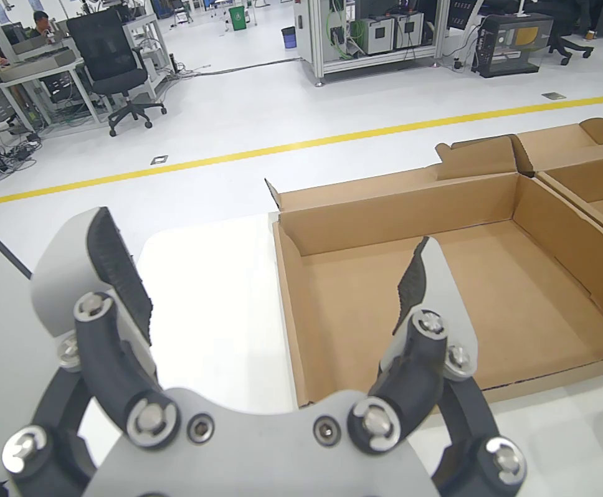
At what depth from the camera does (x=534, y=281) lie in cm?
35.0

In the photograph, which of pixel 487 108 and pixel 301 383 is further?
pixel 487 108

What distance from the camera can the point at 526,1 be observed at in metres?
2.682

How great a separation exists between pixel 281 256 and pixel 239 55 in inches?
177.59

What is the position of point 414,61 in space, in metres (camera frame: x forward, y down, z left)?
(2.912, -1.854, -1.136)

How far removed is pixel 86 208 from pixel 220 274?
1.902m

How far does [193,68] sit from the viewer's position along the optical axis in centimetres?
363.5

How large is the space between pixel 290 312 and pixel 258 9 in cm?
717.9

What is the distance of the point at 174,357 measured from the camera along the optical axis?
0.328 meters

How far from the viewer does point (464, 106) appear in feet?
7.153

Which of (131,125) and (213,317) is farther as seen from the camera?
(131,125)

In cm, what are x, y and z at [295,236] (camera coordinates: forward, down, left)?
(39.3, -1.6, 0.8)

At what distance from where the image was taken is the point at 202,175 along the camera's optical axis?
1.884m

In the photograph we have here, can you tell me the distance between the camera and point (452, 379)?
0.279 ft

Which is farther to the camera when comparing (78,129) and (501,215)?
(78,129)

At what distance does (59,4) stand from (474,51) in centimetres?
489.2

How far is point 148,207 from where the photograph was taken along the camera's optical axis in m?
1.706

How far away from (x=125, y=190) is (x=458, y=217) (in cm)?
202.9

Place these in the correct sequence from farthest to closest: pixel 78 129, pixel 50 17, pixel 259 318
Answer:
pixel 50 17 → pixel 78 129 → pixel 259 318

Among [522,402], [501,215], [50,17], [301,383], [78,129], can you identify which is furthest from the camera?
[50,17]

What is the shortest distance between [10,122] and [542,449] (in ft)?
15.406

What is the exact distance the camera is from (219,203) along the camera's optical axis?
167.1cm

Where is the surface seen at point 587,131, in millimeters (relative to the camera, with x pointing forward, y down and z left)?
(616, -236, -586)
